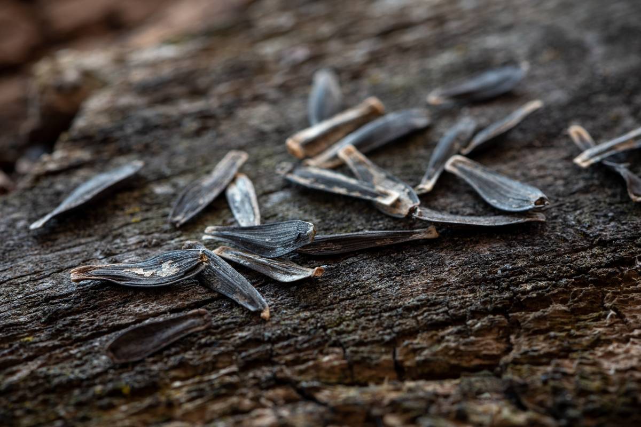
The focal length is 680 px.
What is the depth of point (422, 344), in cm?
4.7
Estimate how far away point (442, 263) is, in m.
0.053
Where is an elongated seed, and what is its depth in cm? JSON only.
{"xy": [364, 240], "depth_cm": 5.5}
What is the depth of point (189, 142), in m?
0.071
